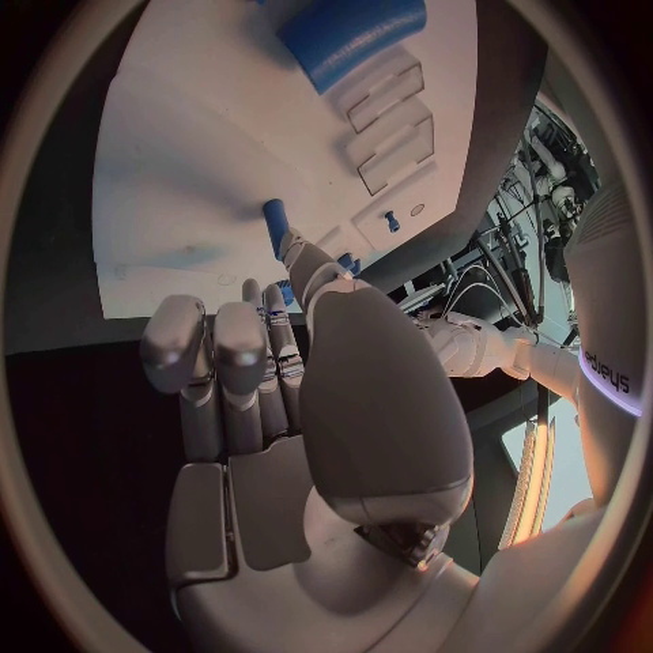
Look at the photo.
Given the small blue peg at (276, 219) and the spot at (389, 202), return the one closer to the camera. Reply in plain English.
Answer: Looking at the small blue peg at (276, 219) and the spot at (389, 202), the camera sits closer to the small blue peg at (276, 219).
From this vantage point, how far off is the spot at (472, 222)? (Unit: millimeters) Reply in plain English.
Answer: Measured from the camera, the spot at (472, 222) is 348mm away.
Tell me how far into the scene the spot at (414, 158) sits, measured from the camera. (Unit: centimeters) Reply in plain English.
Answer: The spot at (414, 158) lies at roughly 12.0cm from the camera.
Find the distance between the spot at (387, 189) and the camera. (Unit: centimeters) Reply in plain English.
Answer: The spot at (387, 189) has a depth from the camera of 17.1cm.
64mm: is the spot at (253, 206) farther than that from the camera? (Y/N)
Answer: Y
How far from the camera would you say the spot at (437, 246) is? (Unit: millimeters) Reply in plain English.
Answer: The spot at (437, 246) lies at roughly 424mm from the camera.
